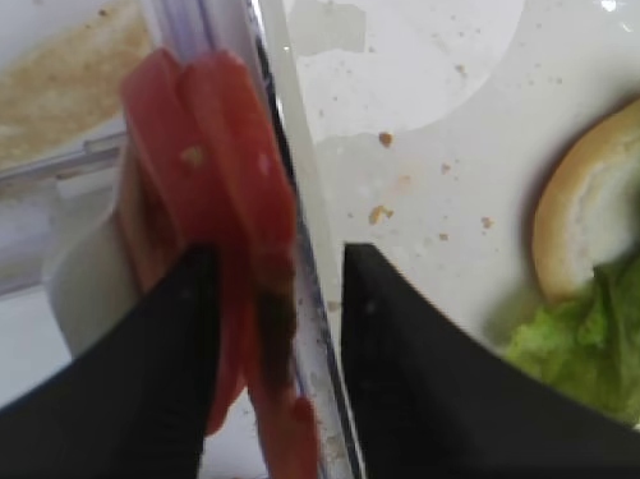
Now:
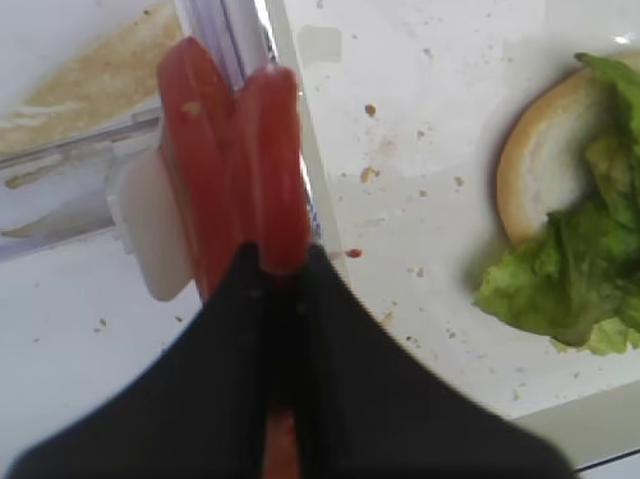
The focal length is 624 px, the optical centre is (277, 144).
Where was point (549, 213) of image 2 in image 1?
[595, 268]
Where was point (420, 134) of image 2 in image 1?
[445, 168]
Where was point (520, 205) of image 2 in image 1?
[562, 258]
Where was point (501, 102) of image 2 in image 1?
[544, 131]
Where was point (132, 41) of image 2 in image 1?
[83, 50]
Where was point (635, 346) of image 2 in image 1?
out of view
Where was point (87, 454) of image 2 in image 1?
on the gripper
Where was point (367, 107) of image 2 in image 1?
[381, 136]
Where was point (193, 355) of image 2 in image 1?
on the gripper
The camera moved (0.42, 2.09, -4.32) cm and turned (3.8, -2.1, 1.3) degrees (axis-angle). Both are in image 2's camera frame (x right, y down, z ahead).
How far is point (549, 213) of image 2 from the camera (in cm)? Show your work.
Match in image 1: (595, 268)
Lens distortion: small
Without the rotation = (595, 268) rotated by (-3.8, 2.1, -1.3) degrees = (633, 307)
Parallax in y = 307 − 213 = 94 px
Pixels from centre = 307 − 144 = 163 px
Depth = (focal length × move down − pixels from centre × move ahead) ÷ parallax = (624 × 2.09 − 163 × (-4.32)) ÷ 94 = (1304.16 − (-704.16)) ÷ 94 = 2008.32 ÷ 94 = 21.4 cm
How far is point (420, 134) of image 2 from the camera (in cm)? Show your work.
Match in image 1: (445, 168)
Lens distortion: small
Without the rotation = (445, 168) rotated by (-3.8, 2.1, -1.3) degrees = (472, 206)
Parallax in y = 206 − 134 = 72 px
Pixels from centre = 206 − 144 = 62 px
Depth = (focal length × move down − pixels from centre × move ahead) ÷ parallax = (624 × 2.09 − 62 × (-4.32)) ÷ 72 = (1304.16 − (-267.84)) ÷ 72 = 1572 ÷ 72 = 21.8 cm
